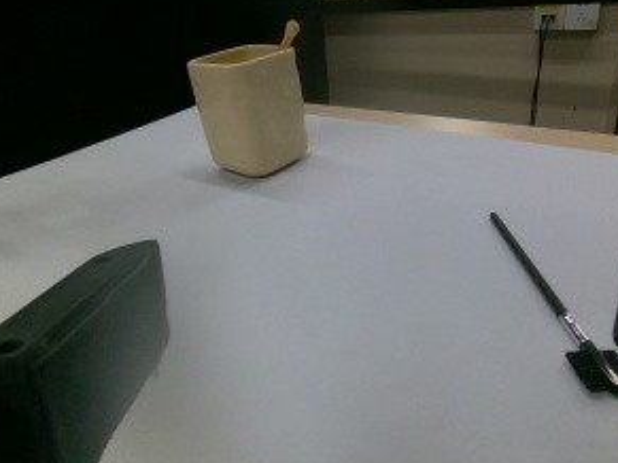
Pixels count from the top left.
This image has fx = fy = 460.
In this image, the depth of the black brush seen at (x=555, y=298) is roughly 0.241m.
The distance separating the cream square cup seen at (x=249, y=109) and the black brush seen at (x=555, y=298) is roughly 0.295m.
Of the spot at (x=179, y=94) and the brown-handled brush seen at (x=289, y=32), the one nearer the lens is the brown-handled brush seen at (x=289, y=32).
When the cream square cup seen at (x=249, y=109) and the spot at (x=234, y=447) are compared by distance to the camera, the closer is the spot at (x=234, y=447).
